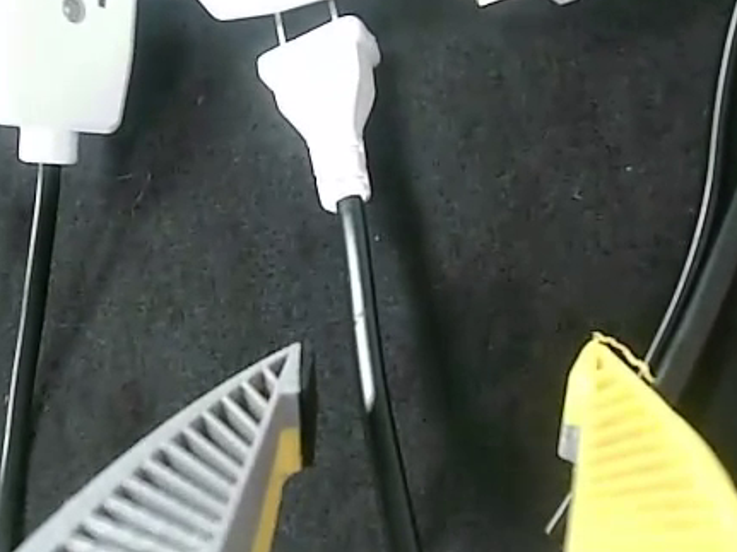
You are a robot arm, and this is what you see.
1. If I'm looking through this camera, how far away is the spot at (648, 539) (inches)? Round it. Number only.
3
2. From the camera, how far is the spot at (705, 115) (inches)? Round it. Number only.
6
3. How far from the camera would you say the spot at (548, 113) is (inches)? Round it. Number only.
6
4. Let me know the depth of the spot at (392, 81). I need it in inches. Round it. Number only.
7
5. Along the viewing direction, how far away is the spot at (734, 323) (inches)? Round it. Number only.
5
6. I'm wondering how far the spot at (705, 115) is from the spot at (548, 113). I need it in inches. Round it. Number only.
1
7. How much distance separates the camera from the spot at (195, 45) (inches)? Round it. Number only.
7
